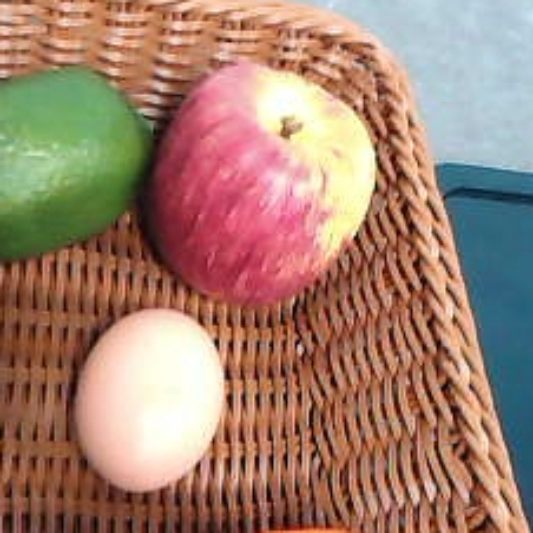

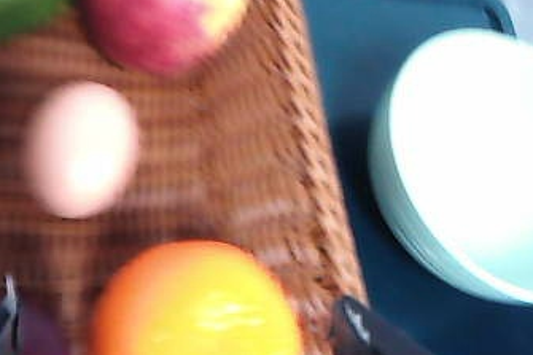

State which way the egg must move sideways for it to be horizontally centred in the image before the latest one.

right

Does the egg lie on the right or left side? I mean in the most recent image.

left

